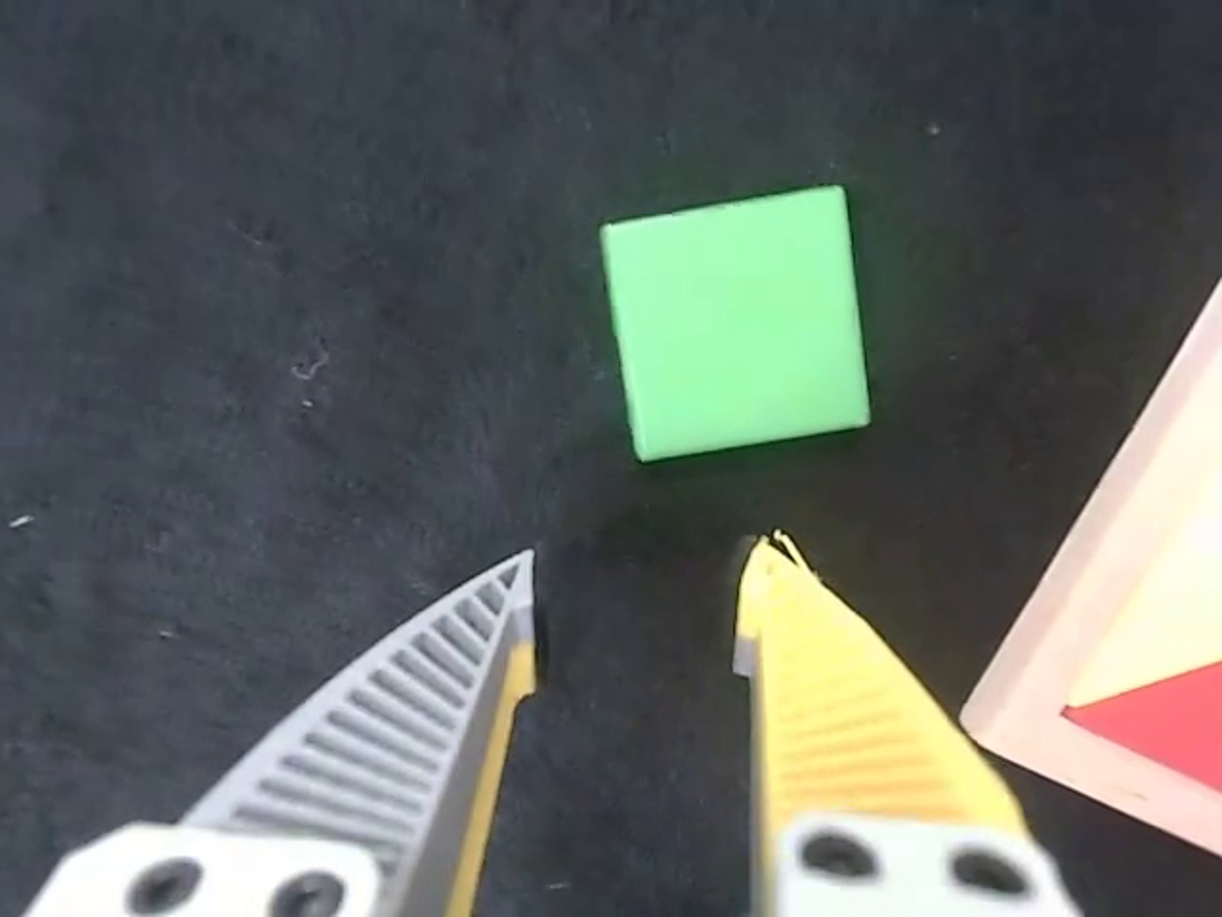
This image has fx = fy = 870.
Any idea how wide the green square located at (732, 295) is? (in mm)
35 mm

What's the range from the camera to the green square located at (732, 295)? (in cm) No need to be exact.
13 cm

